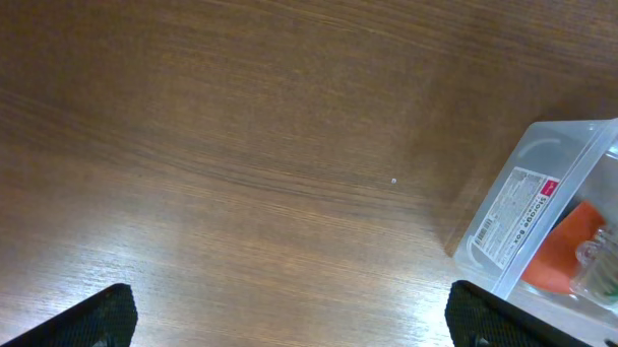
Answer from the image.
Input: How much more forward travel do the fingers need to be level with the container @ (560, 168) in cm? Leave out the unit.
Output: 15.6
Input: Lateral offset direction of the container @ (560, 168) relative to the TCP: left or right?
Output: right
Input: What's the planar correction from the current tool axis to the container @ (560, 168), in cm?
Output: 20.2 to the right; 2.6 down
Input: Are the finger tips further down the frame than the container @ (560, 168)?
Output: yes
